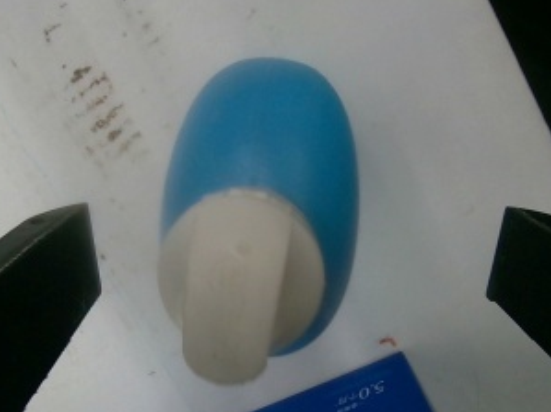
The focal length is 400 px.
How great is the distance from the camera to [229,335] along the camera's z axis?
68 mm

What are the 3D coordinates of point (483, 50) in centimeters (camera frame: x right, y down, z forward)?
(12.2, -9.2, 24.1)

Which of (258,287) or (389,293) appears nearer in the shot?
(258,287)

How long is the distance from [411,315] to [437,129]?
0.12m

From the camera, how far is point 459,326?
0.27m

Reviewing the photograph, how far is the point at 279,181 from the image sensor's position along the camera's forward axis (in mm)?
90

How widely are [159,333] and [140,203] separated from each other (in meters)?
0.10

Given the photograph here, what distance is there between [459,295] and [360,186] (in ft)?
0.32

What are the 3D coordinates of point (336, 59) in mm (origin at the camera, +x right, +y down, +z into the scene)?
(37, -89, 246)

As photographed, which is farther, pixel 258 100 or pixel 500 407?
pixel 500 407

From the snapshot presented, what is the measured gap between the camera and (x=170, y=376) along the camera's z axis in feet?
0.94

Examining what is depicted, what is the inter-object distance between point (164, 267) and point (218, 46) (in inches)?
7.97

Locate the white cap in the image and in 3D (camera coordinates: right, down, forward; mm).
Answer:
[244, 289], at (-5, 14, 68)

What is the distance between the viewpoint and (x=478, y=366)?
27.2 centimetres

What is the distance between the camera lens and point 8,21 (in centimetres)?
25.0

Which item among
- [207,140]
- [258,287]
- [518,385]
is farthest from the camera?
[518,385]

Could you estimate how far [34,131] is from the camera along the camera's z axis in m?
0.26

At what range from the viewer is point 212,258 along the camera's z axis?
0.228 ft
